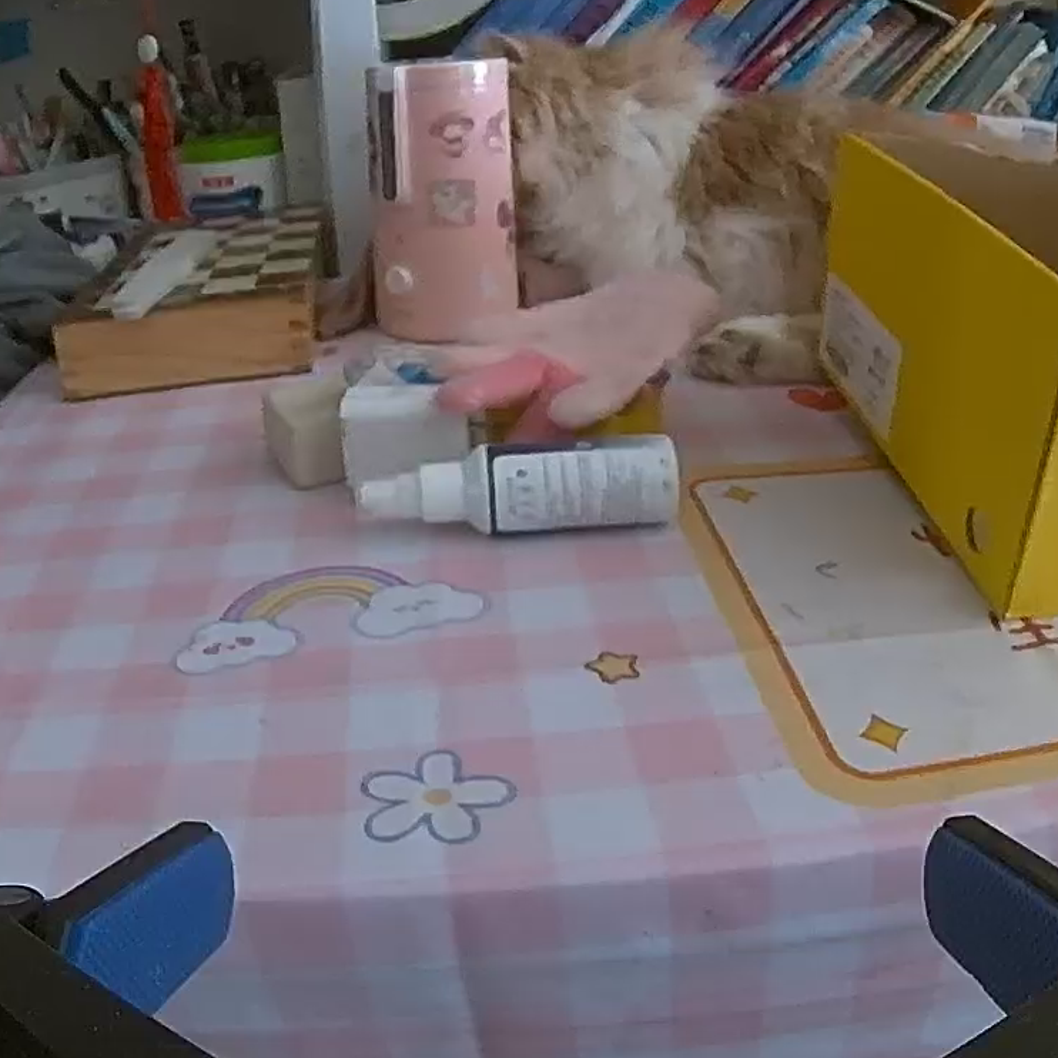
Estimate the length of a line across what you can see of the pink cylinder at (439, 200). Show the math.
Actual span ≈ 7.9 cm
Endpoints: (374, 203), (512, 197)
Span in the image = √((512 - 374)² + (203 - 197)²) = 138 px
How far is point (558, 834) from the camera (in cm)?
26.4
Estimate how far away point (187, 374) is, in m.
0.548
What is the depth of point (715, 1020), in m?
0.274
